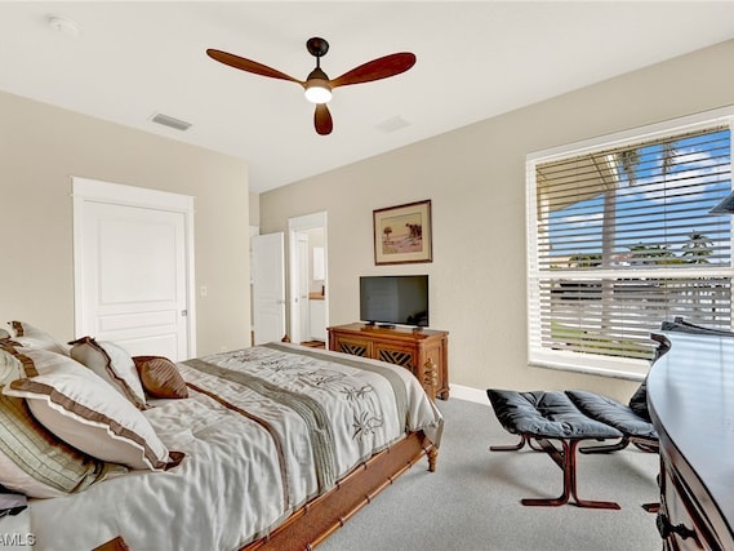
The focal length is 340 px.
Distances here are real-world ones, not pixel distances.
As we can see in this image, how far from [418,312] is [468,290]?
0.55m

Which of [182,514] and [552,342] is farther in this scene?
[552,342]

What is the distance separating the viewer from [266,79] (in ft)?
8.33

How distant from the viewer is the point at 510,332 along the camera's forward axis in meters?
3.16

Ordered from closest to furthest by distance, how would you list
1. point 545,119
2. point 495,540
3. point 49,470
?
point 49,470 → point 495,540 → point 545,119

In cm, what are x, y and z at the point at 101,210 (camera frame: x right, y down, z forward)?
(-248, -60, 313)

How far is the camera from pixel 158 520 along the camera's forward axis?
1012 mm

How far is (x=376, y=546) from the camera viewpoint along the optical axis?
1.57 metres

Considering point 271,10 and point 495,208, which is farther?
point 495,208

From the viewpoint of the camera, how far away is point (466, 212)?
3.43 meters

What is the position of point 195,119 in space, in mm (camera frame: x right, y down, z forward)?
(-1610, -1467, 3158)

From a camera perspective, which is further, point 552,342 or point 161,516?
point 552,342

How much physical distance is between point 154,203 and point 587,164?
13.3 feet

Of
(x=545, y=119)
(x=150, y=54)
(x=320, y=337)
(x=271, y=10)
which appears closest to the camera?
(x=271, y=10)

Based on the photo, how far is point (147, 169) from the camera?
3419 millimetres

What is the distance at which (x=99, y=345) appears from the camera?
1565 millimetres

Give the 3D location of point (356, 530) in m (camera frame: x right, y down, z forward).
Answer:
(-0.05, 1.25, 1.66)

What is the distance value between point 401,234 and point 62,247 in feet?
10.6

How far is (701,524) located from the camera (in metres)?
0.58

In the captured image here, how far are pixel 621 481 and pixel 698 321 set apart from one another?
1.26 meters

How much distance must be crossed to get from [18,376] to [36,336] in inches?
35.4

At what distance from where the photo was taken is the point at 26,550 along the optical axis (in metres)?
0.83

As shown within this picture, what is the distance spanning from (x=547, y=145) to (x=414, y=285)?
1.74 m
